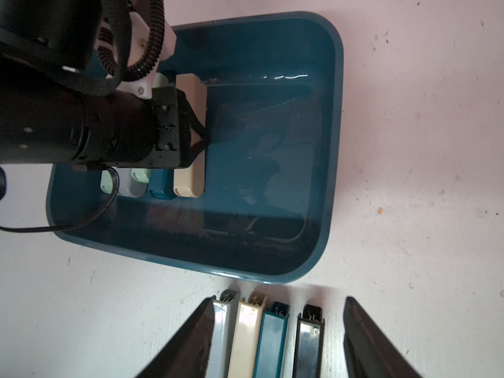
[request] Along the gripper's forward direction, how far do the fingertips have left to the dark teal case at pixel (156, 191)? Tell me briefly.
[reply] Close to 18.1 cm.
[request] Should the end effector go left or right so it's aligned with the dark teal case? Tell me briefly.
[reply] Should be left.
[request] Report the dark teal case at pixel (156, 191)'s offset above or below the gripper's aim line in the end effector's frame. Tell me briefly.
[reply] It's 3.8 cm down.
